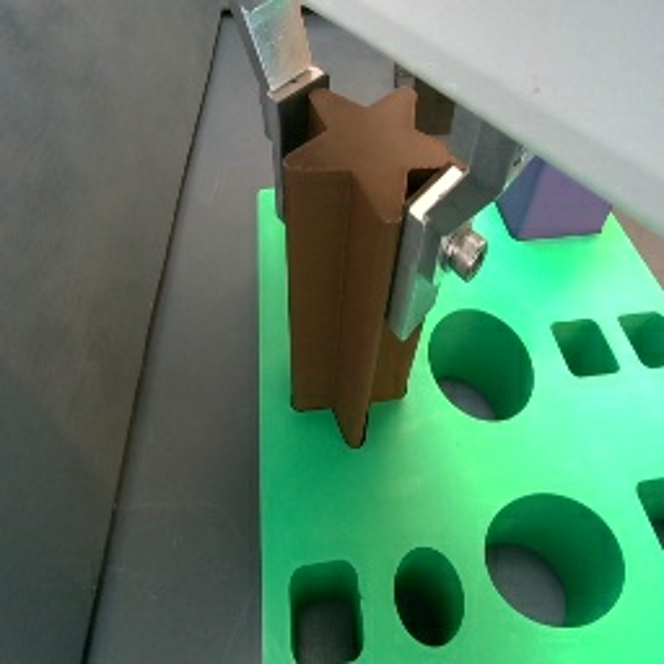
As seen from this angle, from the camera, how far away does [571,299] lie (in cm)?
22.6

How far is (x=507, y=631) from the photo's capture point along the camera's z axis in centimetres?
14.9

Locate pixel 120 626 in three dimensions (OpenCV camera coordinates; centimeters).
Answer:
(-9.8, 10.5, 19.4)

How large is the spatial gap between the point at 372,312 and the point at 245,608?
0.13m

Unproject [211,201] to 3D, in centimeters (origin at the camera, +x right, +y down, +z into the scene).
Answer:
(-9.7, -8.6, 34.8)

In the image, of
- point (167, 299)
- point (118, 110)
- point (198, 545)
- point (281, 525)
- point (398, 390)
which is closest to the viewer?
point (281, 525)

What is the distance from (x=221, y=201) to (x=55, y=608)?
0.25 meters

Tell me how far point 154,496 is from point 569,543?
213 mm

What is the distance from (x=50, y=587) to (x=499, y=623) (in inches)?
7.62

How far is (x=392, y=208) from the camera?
0.11 m

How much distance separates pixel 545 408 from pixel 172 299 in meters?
0.24

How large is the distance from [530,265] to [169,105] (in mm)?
320

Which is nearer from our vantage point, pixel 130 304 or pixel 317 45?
pixel 130 304

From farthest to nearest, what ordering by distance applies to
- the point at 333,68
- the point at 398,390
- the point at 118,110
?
the point at 333,68
the point at 118,110
the point at 398,390

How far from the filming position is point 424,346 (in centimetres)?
21.1

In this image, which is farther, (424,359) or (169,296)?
(169,296)

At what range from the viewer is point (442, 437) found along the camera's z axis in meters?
0.19

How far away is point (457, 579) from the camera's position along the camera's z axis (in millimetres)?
160

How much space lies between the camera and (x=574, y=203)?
0.24 m

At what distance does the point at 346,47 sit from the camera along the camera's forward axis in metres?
0.49

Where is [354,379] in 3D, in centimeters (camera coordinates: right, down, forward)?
(1.2, 1.3, 16.2)

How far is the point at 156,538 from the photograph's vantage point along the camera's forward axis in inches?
8.42

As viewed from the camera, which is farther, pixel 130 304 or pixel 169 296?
pixel 169 296
